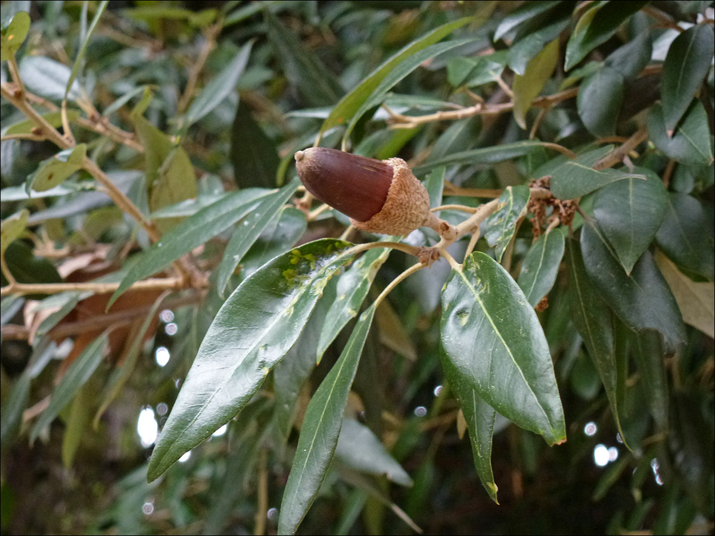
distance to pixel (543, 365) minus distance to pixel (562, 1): -9.4 cm.
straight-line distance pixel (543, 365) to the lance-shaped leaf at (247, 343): 6.0 cm.
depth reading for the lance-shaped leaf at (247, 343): 20.0 cm.
